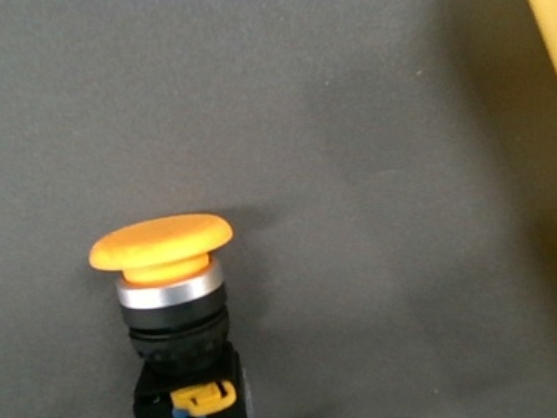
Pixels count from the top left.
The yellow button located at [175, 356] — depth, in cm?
Estimated at 14.6 centimeters.

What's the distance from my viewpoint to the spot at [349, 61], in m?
About 0.172 meters.

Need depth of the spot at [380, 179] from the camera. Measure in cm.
17.8 centimeters.

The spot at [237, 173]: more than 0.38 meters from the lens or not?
no

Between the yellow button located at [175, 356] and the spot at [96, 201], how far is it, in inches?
It comes to 2.2 inches.

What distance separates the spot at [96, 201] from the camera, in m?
I'd say 0.171 meters.

